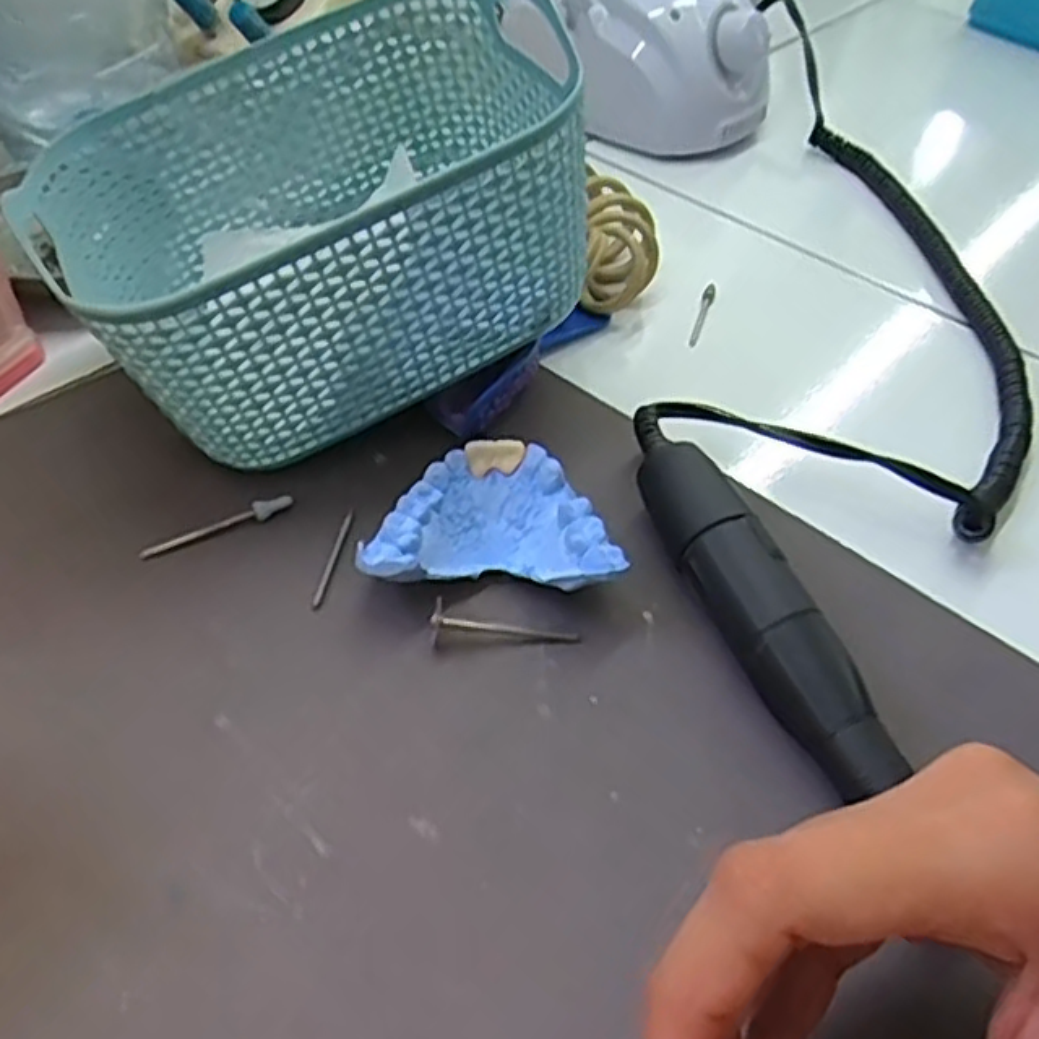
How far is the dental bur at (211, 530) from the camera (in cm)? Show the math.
Edges: (140, 551), (294, 501)
True size ~ 5.2 cm
Size in pixels = sqrt((294 - 140)**2 + (551 - 501)**2) = 162 px
Focal length ~ 910 px
Depth = focal length * true size / size in pixels = 910 * 5.2 / 162 = 29.2 cm
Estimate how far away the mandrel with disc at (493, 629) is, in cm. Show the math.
Edges: (435, 603), (578, 643)
True size ~ 4.4 cm
Size in pixels = sqrt((578 - 435)**2 + (643 - 603)**2) = 148 px
Depth = focal length * true size / size in pixels = 910 * 4.4 / 148 = 27.1 cm
